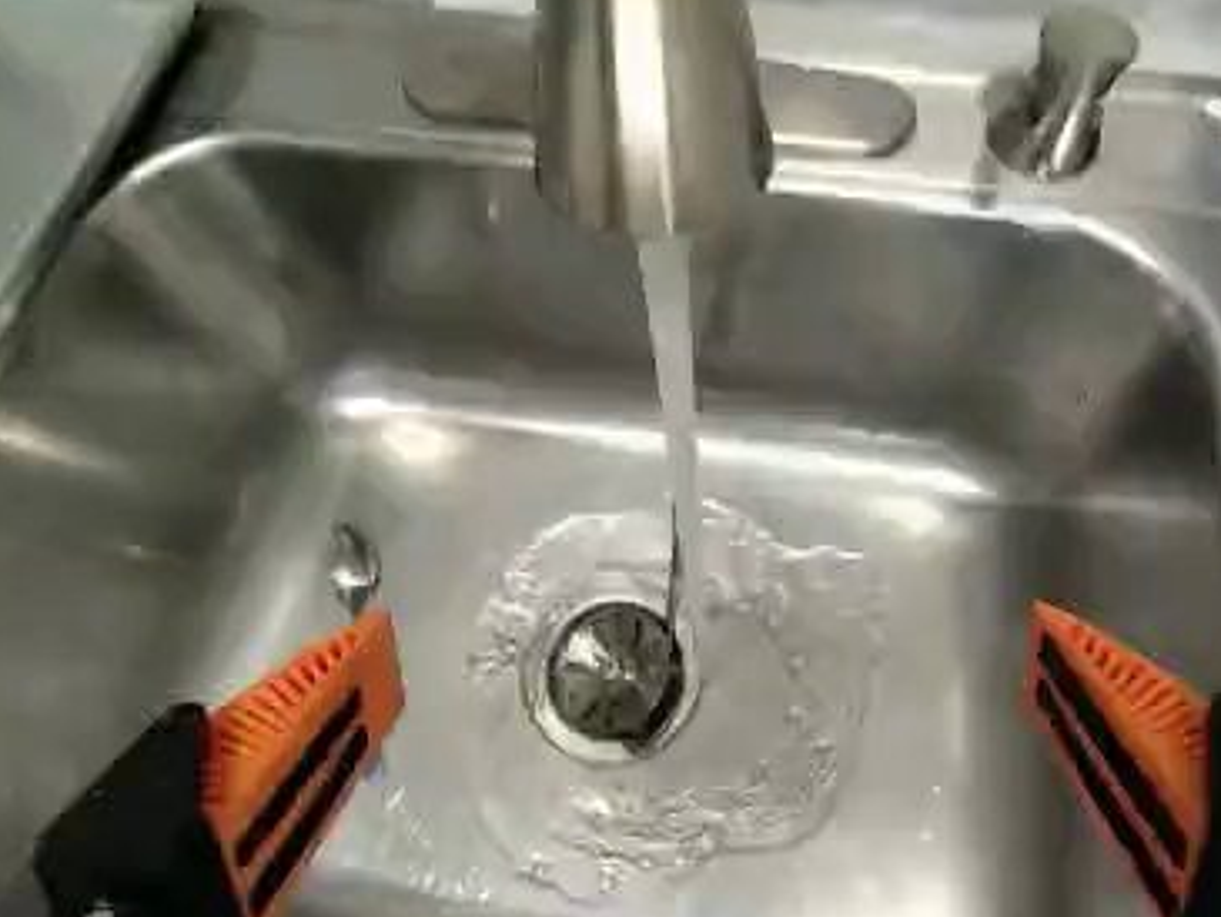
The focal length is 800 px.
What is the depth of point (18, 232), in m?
0.376
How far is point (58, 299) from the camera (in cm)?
36.7
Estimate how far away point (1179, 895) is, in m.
0.123
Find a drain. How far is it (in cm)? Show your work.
Pixel: (613, 687)
Endpoints: (555, 742), (671, 627)
Size in pixels = √((671 − 555)² + (742 − 627)²) = 163 px
Actual size ≈ 10.0 cm
Depth = focal length × actual size / size in pixels = 800 × 10.0 / 163 = 49.1 cm
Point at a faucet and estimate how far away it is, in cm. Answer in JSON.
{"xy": [650, 108], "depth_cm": 15.9}
